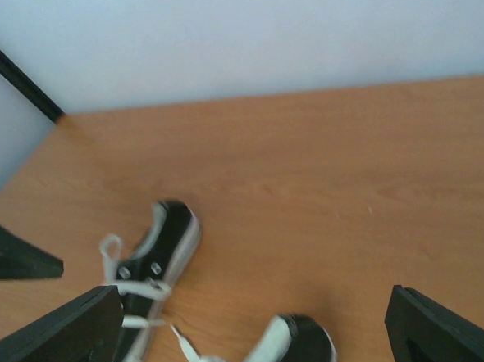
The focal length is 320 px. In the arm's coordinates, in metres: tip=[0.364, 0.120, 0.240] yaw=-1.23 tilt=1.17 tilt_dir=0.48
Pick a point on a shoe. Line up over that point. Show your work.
Shoe: at (144, 277)
Spot straight below the gripper: below the image
Gap right in the image ≈ -0.194 m
Gap up in the image ≈ 0.122 m
Image right, in the arm's axes = (cos(yaw), sin(yaw)) = (cos(-1.23), sin(-1.23)) = (0.334, -0.942)
Image up, in the arm's axes = (-sin(yaw), cos(yaw)) = (0.942, 0.334)
Move = gap right * image right + gap up * image up = -0.194 * (0.334, -0.942) + 0.122 * (0.942, 0.334) = (0.050, 0.223) m
New position = tip + move = (0.364, 0.120) + (0.050, 0.223) = (0.414, 0.343) m
Length of the move = sqrt(0.050^2 + 0.223^2) = 0.229 m
Lined up to begin with (within 0.02 m)? 0.229 >= 0.02, so no
